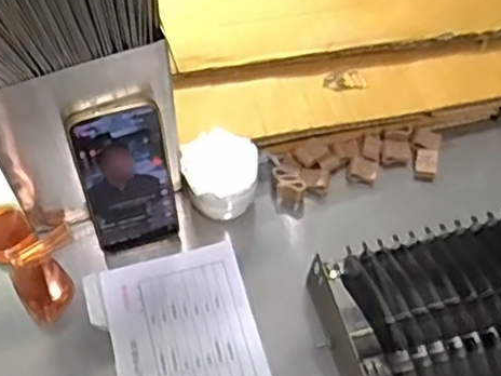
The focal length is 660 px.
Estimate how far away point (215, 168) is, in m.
0.587
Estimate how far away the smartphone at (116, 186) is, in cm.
56.4
